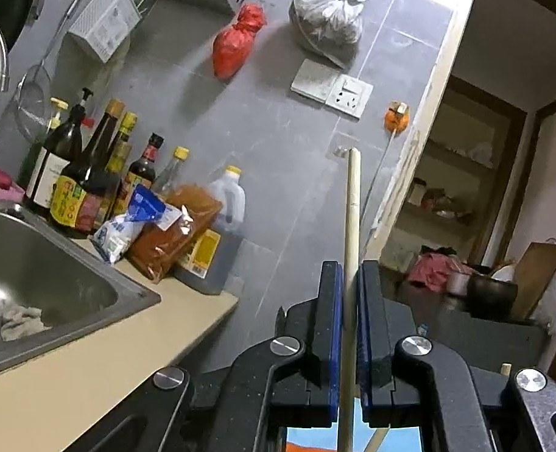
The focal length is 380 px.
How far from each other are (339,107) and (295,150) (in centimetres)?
13.8

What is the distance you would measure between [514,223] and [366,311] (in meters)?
2.083

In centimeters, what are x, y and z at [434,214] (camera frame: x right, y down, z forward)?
(90.5, -5.7, 204.1)

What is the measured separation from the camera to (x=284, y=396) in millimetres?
77

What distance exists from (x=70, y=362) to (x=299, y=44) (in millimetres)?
786

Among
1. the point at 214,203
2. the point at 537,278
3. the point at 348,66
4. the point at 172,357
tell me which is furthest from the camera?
the point at 537,278

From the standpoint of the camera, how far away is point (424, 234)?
2066 millimetres

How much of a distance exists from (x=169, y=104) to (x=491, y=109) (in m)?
1.973

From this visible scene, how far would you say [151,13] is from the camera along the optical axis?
83.8cm

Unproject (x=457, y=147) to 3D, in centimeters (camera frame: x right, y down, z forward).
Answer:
(108.7, -46.4, 205.1)

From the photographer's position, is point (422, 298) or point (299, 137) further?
point (422, 298)

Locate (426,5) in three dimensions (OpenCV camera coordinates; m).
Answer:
(0.363, -0.559, 0.773)

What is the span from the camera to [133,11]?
694mm

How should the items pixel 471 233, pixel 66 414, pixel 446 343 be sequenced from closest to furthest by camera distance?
pixel 66 414
pixel 446 343
pixel 471 233

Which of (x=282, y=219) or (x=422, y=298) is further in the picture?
(x=422, y=298)

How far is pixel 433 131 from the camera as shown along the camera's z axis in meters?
2.072

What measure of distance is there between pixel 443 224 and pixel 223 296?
1691 mm

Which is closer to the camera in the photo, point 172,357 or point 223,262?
point 172,357

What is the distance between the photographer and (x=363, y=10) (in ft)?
2.584

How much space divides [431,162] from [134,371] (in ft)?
6.872

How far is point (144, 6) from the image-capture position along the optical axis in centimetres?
80.6

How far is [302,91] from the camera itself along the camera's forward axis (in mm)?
795

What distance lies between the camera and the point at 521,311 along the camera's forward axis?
4.067 feet
